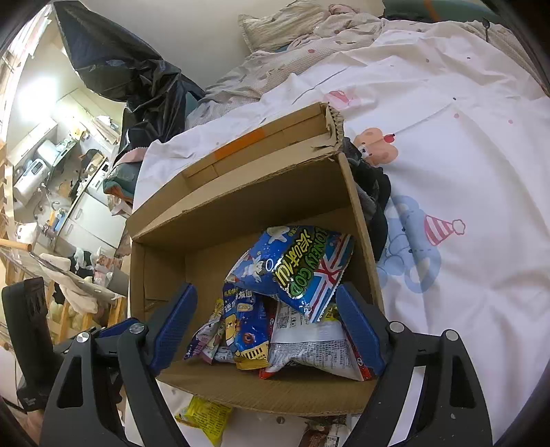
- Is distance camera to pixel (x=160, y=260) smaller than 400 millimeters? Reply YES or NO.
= YES
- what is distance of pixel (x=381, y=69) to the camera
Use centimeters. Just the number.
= 34.6
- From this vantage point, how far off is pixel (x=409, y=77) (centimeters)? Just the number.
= 29.8
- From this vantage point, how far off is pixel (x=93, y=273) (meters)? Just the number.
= 1.643
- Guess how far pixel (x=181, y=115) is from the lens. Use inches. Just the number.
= 26.0
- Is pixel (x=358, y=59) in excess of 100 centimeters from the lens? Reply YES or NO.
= NO
